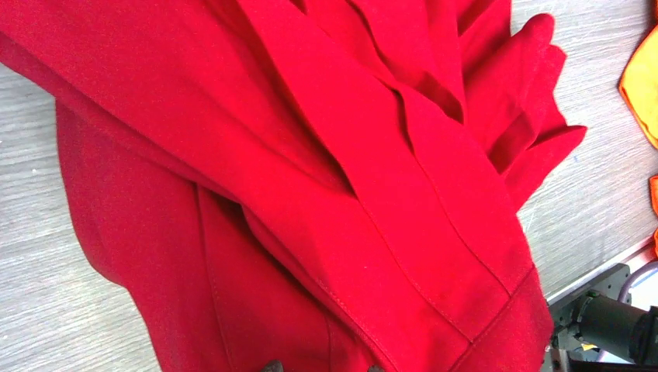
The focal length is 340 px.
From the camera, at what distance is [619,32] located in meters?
0.301
